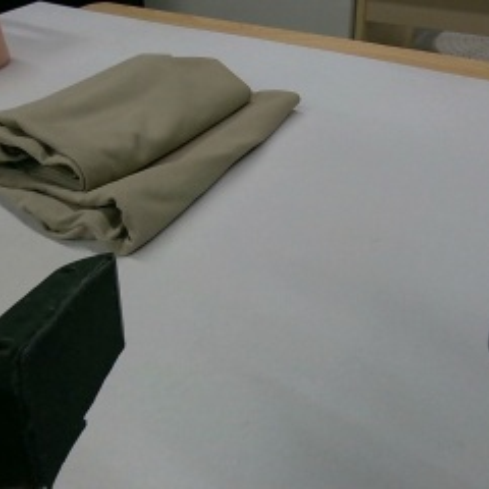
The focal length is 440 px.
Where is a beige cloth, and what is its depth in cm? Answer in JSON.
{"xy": [102, 155], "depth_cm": 24.3}
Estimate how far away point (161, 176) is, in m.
0.241
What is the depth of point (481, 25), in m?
1.236
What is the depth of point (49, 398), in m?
0.068
